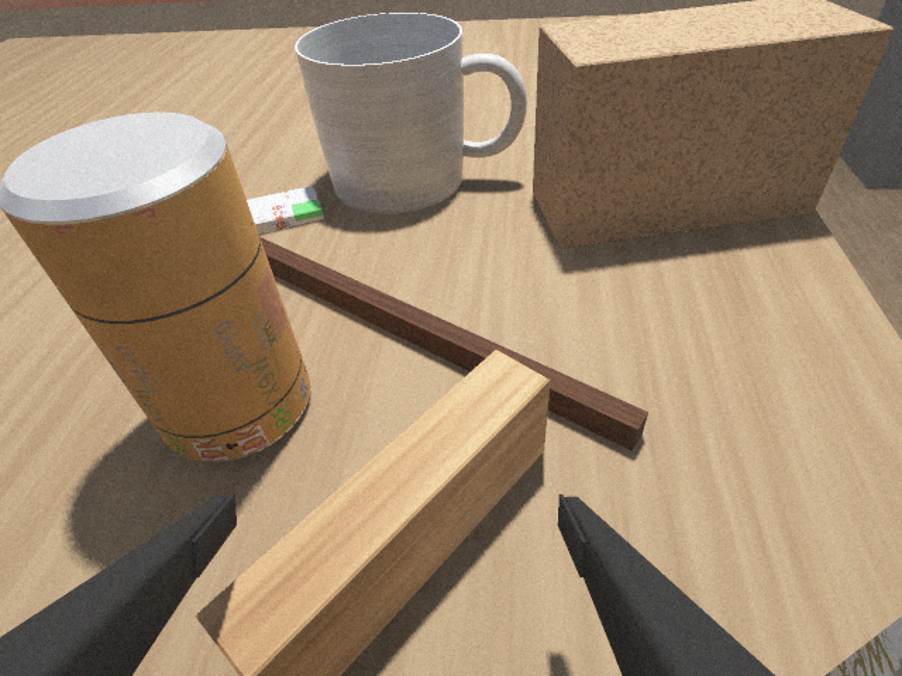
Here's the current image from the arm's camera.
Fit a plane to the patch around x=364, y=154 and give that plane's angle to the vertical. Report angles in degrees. 3°.
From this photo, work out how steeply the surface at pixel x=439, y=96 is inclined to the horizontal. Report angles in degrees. 89°.
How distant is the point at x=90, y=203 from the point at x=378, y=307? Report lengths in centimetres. 14.2 centimetres.
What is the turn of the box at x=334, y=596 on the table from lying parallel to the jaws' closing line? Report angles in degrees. 47°.
